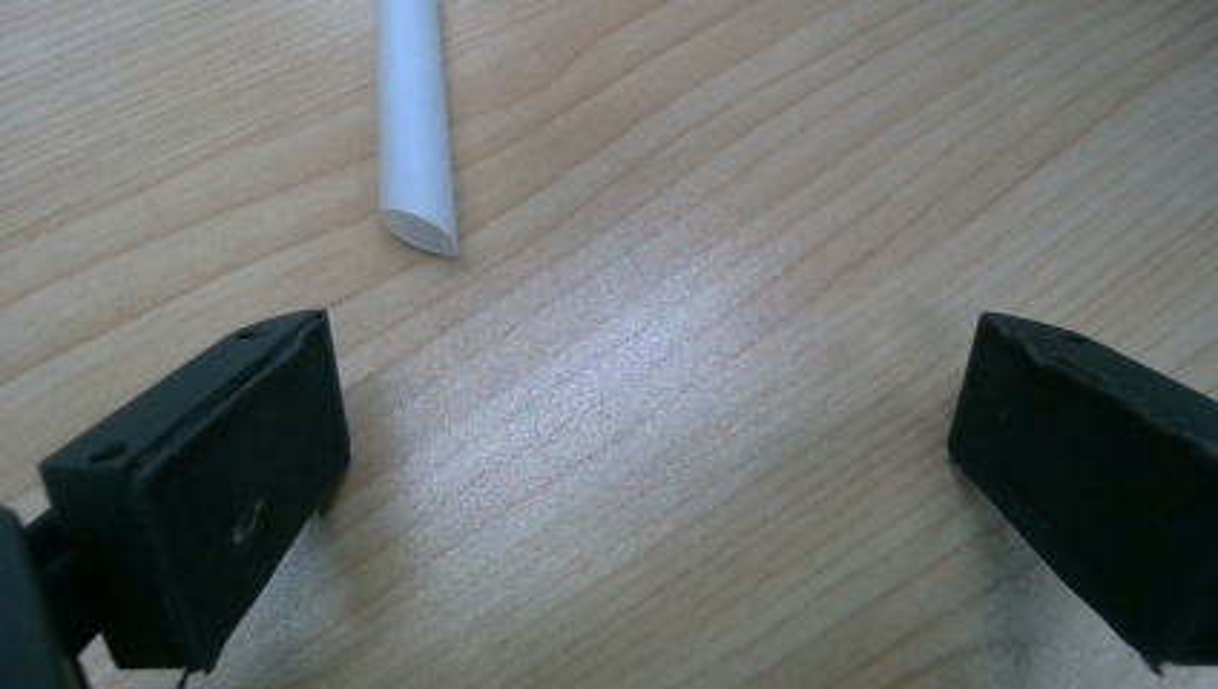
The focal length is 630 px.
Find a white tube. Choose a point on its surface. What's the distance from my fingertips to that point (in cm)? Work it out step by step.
Where the fingertips would meet: at (664, 355), depth: about 11.2 cm
White tube: at (417, 159), depth: about 10.5 cm
Forward = object depth - fingertip depth = 10.5 - 11.2 = -0.7 cm
Right of the fingertips: about -4.2 cm
Down from the fingertips: about -3.3 cm
Straight-line distance = sqrt(forward^2 + right^2 + down^2) = sqrt((-0.7)^2 + (-4.2)^2 + (-3.3)^2) = 5.4 cm
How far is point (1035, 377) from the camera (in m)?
0.069
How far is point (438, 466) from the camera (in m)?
0.095
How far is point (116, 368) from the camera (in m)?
0.100
